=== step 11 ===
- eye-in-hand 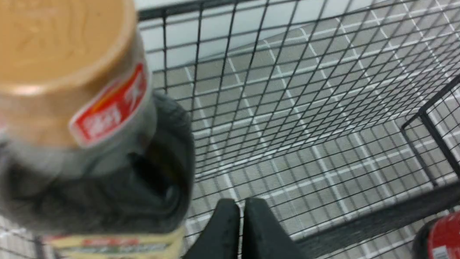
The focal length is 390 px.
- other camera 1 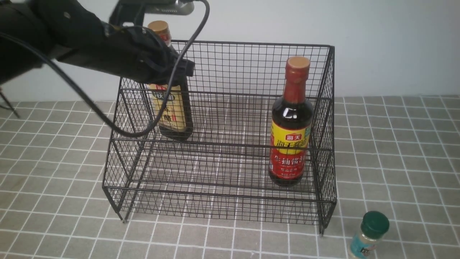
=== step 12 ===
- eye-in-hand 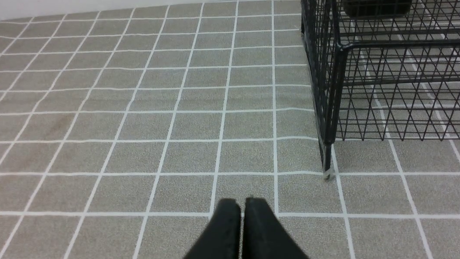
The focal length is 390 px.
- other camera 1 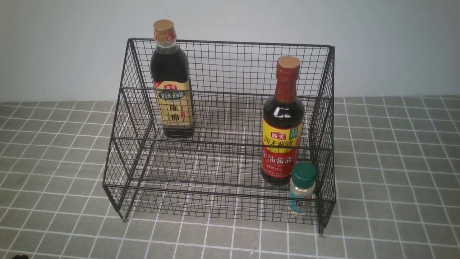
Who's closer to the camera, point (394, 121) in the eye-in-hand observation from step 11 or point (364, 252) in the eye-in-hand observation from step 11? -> Point (364, 252) in the eye-in-hand observation from step 11.
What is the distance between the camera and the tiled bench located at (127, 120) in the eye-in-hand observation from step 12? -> Roughly 38.2 centimetres.
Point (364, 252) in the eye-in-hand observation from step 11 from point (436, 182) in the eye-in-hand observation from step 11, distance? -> Roughly 11.2 centimetres.
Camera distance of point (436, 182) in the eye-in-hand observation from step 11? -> Roughly 39.4 centimetres.
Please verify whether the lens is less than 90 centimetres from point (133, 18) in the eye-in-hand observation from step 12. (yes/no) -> Yes.
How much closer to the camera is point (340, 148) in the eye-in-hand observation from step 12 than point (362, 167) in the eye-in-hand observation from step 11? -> 6.0 centimetres.
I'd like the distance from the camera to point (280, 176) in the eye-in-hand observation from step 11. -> Roughly 37.4 centimetres.
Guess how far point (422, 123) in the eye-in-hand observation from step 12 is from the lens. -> Roughly 34.2 centimetres.
